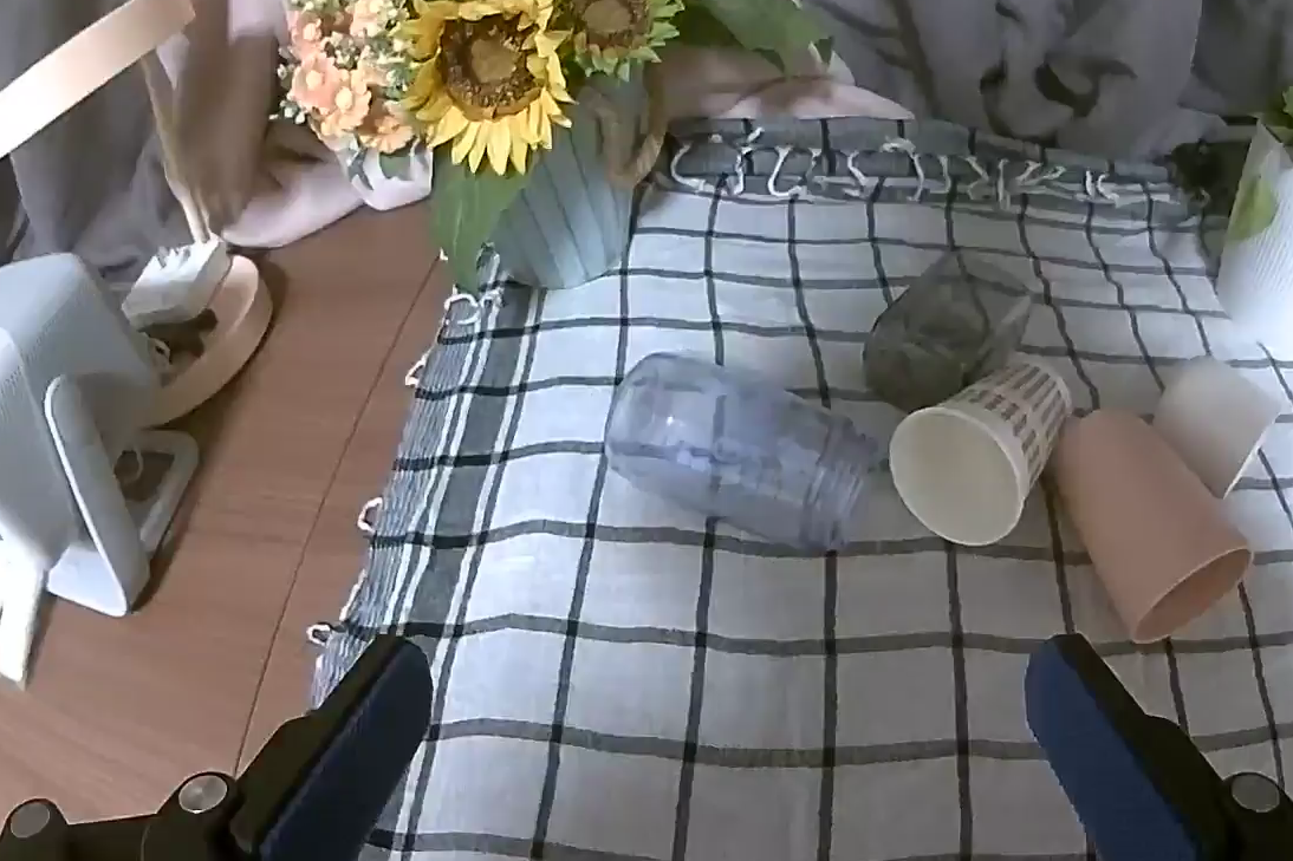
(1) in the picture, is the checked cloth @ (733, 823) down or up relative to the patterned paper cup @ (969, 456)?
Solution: down
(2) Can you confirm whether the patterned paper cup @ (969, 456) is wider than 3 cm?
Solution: yes
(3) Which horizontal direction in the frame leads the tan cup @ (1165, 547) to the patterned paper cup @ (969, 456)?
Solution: left
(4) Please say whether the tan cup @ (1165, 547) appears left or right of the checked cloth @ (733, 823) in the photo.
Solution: right
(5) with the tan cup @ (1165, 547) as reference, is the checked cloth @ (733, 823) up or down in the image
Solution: down
